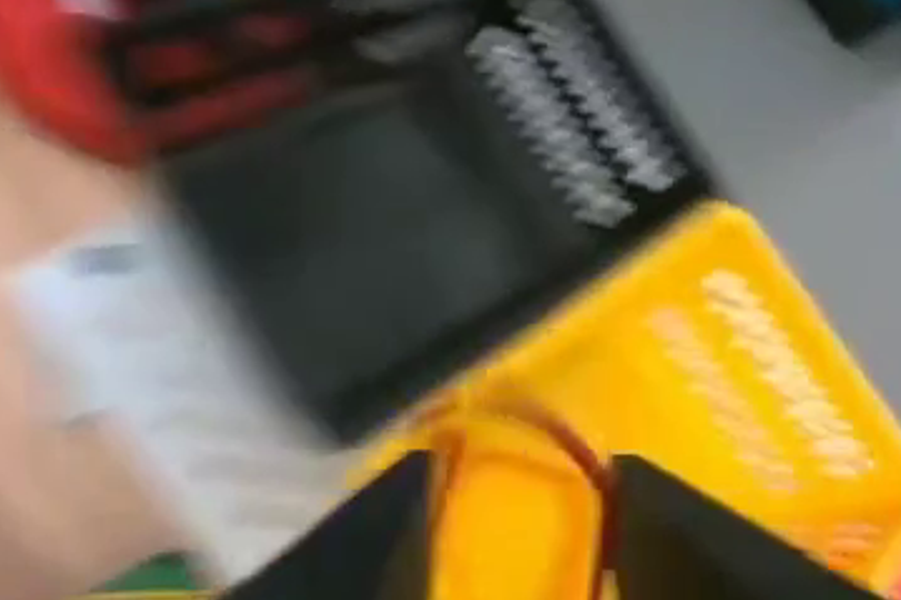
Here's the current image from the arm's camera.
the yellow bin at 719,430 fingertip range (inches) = 7.4
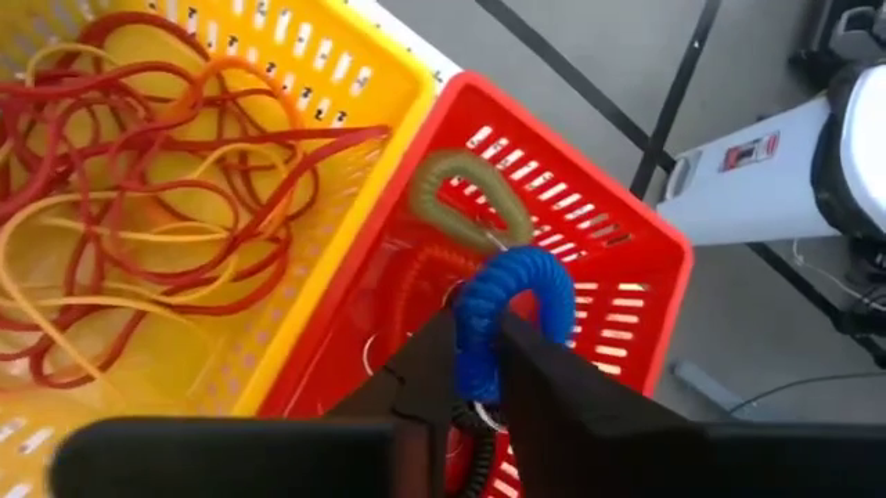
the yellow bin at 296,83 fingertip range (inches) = 4.2
